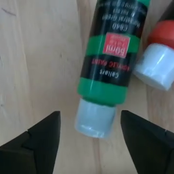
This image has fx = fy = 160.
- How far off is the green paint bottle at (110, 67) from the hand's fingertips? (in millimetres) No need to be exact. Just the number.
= 37
